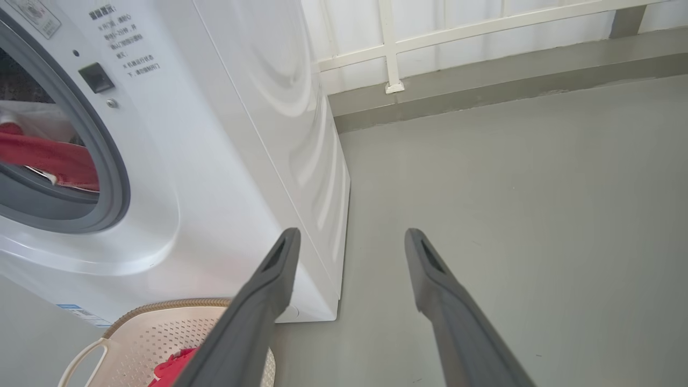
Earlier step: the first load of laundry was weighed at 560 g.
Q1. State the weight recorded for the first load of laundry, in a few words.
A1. 560 g

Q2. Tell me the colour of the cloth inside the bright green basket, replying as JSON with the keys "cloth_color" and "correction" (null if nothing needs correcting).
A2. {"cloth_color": "red", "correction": "The basket is a pale pinkish beige, not bright green."}

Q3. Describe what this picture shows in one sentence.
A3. A two-fingered gripper points down at a grey floor beside a white front-loading washing machine with red fabric in its drum, a light-coloured basket below it and a pale railing behind.

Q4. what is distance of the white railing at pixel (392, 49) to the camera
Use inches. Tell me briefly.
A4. Depth: 36.2 inches.

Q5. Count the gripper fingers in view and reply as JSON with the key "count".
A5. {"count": 2}

